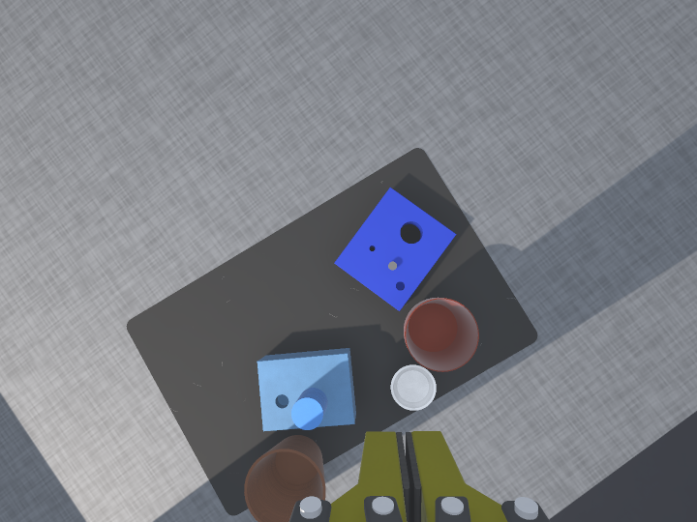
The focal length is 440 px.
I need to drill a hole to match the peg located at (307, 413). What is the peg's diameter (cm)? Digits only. 3
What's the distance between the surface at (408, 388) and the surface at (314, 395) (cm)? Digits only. 13
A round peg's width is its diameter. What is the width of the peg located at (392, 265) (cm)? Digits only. 1
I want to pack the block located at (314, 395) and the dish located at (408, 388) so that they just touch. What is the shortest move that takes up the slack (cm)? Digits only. 5
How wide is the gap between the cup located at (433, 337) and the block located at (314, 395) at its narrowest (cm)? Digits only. 7
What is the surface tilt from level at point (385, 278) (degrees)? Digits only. 0
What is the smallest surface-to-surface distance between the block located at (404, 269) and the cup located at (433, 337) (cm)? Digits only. 1
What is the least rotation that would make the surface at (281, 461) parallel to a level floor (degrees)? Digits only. 1
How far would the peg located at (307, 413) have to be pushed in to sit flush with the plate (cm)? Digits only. 4
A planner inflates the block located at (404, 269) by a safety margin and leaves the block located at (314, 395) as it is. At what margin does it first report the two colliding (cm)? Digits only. 7
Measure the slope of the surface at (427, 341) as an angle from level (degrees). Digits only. 0
